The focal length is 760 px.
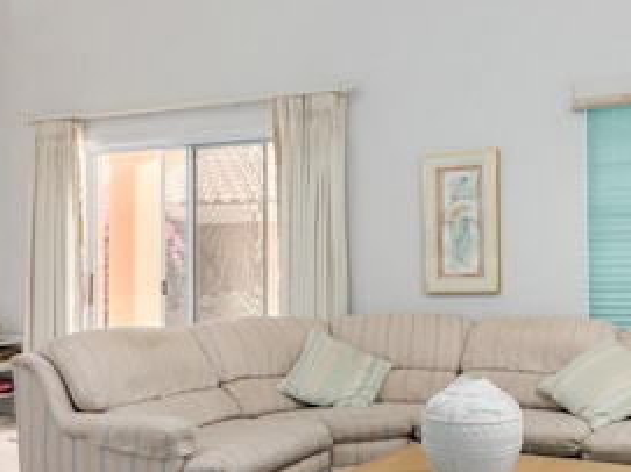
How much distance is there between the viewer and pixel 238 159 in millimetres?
5729

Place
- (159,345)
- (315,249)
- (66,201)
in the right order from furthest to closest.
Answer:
(66,201) > (315,249) > (159,345)

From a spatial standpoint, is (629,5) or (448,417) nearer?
(448,417)

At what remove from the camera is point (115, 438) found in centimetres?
307

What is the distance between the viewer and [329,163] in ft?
16.4

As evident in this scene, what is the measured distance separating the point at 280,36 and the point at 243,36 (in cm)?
31

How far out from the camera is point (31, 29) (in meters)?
6.71

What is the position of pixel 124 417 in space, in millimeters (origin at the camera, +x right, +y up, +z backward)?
(-716, -713, -3119)

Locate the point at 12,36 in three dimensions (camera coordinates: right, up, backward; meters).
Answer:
(-2.29, 1.54, -6.83)

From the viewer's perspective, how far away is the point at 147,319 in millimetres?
6153

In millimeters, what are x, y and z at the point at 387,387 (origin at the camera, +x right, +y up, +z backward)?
(405, -847, -4206)

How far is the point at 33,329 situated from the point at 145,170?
149cm

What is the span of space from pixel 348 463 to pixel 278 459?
0.58 m

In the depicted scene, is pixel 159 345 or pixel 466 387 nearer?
pixel 466 387

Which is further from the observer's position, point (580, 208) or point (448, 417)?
point (580, 208)

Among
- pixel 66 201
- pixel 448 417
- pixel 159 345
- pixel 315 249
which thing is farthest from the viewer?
pixel 66 201

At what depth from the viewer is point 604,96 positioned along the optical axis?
400cm

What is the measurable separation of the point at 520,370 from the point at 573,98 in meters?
1.56

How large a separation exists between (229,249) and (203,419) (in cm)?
222

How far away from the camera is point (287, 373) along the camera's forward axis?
14.3ft

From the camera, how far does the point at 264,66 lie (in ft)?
17.7

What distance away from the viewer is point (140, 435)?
3.01 meters

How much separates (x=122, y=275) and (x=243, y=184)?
4.35ft
